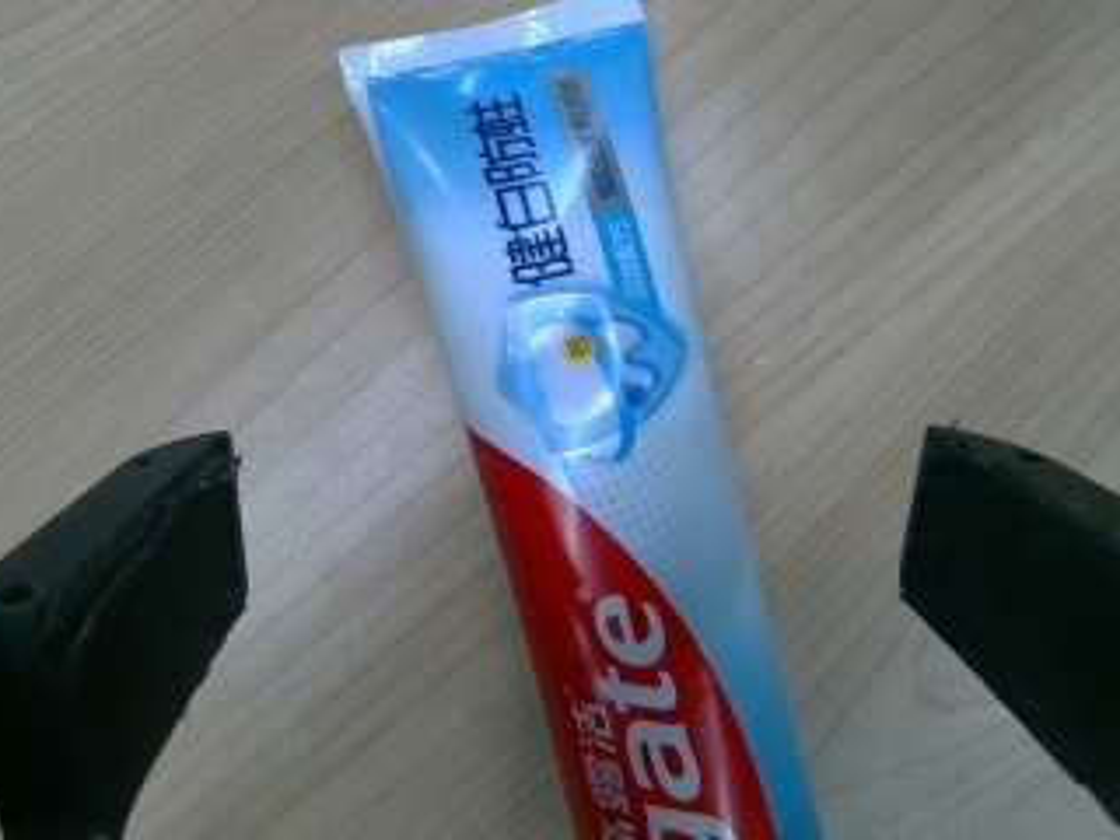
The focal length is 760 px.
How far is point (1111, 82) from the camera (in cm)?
14.0
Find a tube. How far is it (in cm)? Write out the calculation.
Position in the image: (593, 456)
Edges: (478, 465), (720, 413)
Size in pixels = √((720 - 478)² + (465 - 413)²) = 248 px
True size ≈ 4.1 cm
Distance = focal length × true size / size in pixels = 760 × 4.1 / 248 = 12.6 cm
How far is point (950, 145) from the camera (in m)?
0.142
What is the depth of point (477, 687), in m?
0.145
